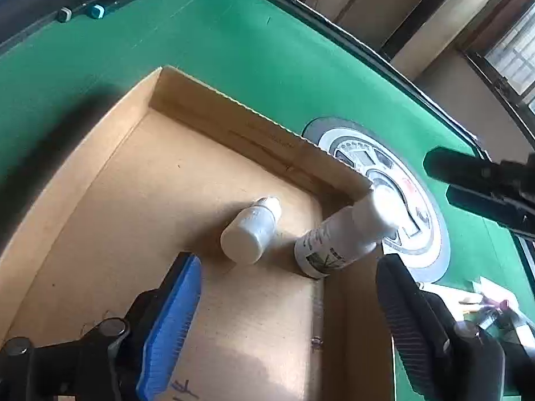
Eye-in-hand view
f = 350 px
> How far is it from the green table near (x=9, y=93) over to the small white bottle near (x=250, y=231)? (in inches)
Around 7.6 in
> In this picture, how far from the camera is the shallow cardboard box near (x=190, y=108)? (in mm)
Around 259 mm
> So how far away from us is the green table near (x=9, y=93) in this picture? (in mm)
Around 182 mm
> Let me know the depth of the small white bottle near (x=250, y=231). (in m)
Around 0.194 m
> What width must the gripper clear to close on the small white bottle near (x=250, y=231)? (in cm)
Around 2.6 cm
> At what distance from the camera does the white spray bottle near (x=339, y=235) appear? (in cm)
Around 20.8 cm
